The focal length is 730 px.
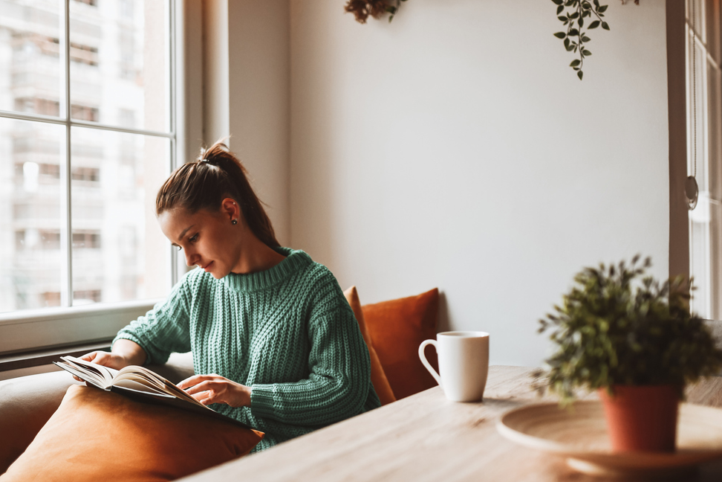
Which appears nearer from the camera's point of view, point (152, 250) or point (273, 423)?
point (273, 423)

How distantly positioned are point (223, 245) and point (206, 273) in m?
0.16

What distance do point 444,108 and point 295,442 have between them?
1.71 m

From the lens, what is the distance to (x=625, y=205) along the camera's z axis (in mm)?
2164

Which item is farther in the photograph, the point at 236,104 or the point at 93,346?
the point at 236,104

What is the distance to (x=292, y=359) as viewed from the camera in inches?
63.5

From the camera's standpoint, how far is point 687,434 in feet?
2.67

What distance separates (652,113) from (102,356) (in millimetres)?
1636

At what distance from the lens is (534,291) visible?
228 cm

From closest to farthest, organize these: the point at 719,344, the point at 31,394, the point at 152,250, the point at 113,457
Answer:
1. the point at 113,457
2. the point at 31,394
3. the point at 719,344
4. the point at 152,250

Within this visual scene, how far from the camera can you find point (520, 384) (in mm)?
1286

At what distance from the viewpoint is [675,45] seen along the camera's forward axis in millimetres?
2172

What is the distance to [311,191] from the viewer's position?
104 inches

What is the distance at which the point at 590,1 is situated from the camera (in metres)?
2.20

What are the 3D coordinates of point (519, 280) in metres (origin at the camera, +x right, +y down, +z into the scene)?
(0.50, 0.12, 2.30)

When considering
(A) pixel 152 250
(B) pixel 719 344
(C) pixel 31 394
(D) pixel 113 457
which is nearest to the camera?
(D) pixel 113 457

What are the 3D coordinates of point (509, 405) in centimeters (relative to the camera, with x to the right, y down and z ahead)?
(23, 25, 111)

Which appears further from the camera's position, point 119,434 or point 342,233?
point 342,233

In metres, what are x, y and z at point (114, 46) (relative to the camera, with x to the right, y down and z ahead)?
(-0.71, -0.56, 2.09)

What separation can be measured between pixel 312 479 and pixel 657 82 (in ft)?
5.90

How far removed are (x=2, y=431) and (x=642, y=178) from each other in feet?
5.82

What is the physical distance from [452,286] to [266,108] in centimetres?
89

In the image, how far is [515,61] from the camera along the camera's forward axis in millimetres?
2302
